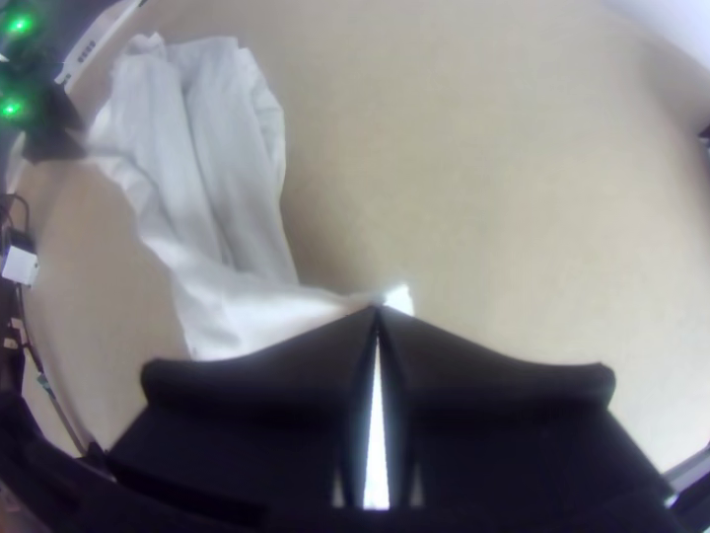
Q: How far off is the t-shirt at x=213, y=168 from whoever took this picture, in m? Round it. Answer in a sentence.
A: The distance between the lens and the t-shirt at x=213, y=168 is 0.24 meters.
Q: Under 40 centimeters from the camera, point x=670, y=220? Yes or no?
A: yes
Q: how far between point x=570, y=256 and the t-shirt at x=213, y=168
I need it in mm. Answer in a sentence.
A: In the real scene, point x=570, y=256 and the t-shirt at x=213, y=168 are separated by 266 millimeters, point to point.
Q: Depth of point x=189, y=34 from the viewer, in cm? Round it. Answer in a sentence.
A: The z-distance from the camera to point x=189, y=34 is 35 centimeters.
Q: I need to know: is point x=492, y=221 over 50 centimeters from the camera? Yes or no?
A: no
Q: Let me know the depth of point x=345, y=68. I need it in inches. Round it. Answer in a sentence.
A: The range from the camera to point x=345, y=68 is 10 inches.
